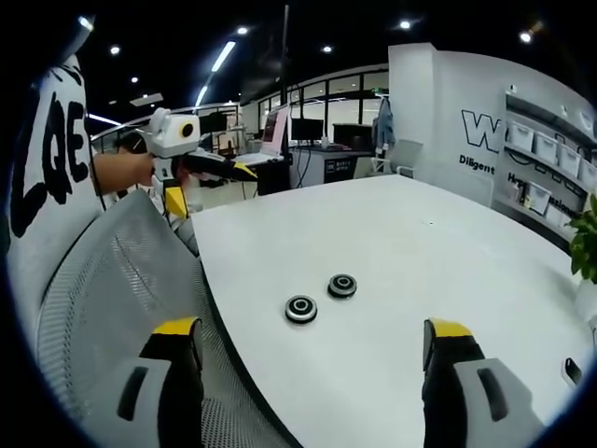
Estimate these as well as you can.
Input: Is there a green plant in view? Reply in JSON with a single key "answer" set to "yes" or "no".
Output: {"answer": "yes"}
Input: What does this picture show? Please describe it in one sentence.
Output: A wide-angle view of an office shows two round black-and-silver discs on a white table, with gripper fingers in the foreground and a person on the left holding another gripper device.
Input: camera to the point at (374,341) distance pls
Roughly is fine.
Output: 21 centimeters
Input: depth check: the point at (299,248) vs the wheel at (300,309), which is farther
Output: the point at (299,248)
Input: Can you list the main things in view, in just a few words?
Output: White table, two round discs, grippers, mesh chair, monitors, shelves, plant
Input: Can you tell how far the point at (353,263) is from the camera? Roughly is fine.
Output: 36 centimeters
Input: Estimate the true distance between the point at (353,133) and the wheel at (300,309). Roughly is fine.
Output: 342 centimeters
